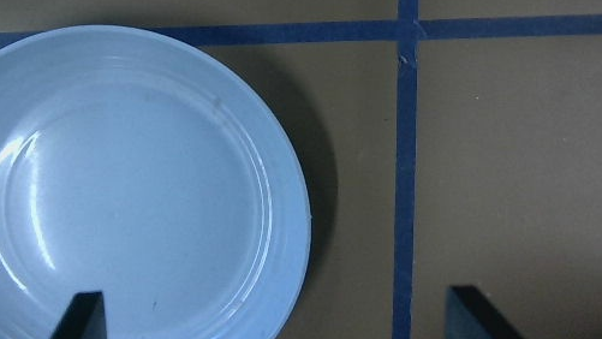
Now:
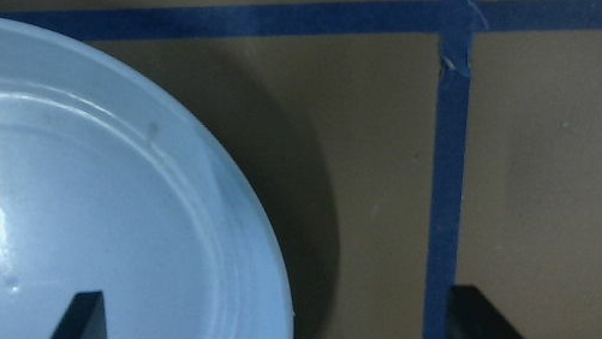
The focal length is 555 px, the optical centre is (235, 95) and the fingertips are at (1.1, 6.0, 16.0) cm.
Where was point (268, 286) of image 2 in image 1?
[293, 207]
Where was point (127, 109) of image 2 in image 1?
[204, 87]
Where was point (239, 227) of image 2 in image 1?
[273, 166]
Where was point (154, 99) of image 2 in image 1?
[224, 78]
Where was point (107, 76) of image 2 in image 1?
[194, 64]
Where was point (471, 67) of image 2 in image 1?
[417, 62]
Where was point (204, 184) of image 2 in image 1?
[252, 137]
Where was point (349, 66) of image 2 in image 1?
[341, 62]
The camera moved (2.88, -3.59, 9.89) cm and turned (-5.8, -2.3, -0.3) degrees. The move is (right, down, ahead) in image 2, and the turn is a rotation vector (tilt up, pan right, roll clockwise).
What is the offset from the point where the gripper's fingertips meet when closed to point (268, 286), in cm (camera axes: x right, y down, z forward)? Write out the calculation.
Same point in image 1: (293, 207)
Lens distortion: small
Corrected for the turn = (293, 207) rotated by (5.8, 2.3, 0.3) degrees = (314, 150)
Disparity in y = 150 - 286 = -136 px
Pixels from centre = 150 - 95 = 55 px
Depth = (focal length * move down - pixels from centre * move ahead) / disparity = (555 * (-3.59) - 55 * 9.89) / (-136) = (-1992.45 - 543.95) / (-136) = -2536.4 / (-136) = 18.7 cm
Right of the camera = (x - centre x) * depth / focal length = (268 - 235) * 18.7 / 555 = 1.1 cm
Down from the camera = (y - centre y) * depth / focal length = (286 - 95) * 18.7 / 555 = 6.4 cm
From the fingertips = (right, down, depth) - fingertips = (1.1, 6.4, 18.7) - (1.1, 6.0, 16.0) = (0.0, 0.4, 2.7) cm
Would the fingertips close on that exact spot? no
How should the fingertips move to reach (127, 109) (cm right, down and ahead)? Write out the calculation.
Same point in image 1: (204, 87)
Lens distortion: small
Corrected for the turn = (204, 87) rotated by (5.8, 2.3, 0.3) degrees = (226, 30)
Disparity in x = 226 - 127 = 99 px
Pixels from centre = 226 - 235 = -9 px
Depth = (focal length * move right - pixels from centre * move ahead) / disparity = (555 * 2.88 - (-9) * 9.89) / 99 = (1598.4 - (-89.01)) / 99 = 1687.41 / 99 = 17.0 cm
Right of the camera = (x - centre x) * depth / focal length = (127 - 235) * 17.0 / 555 = -3.3 cm
Down from the camera = (y - centre y) * depth / focal length = (109 - 95) * 17.0 / 555 = 0.4 cm
From the fingertips = (right, down, depth) - fingertips = (-3.3, 0.4, 17.0) - (1.1, 6.0, 16.0) = (-4.4, -5.6, 1.0) cm
Would the fingertips close on that exact spot? no
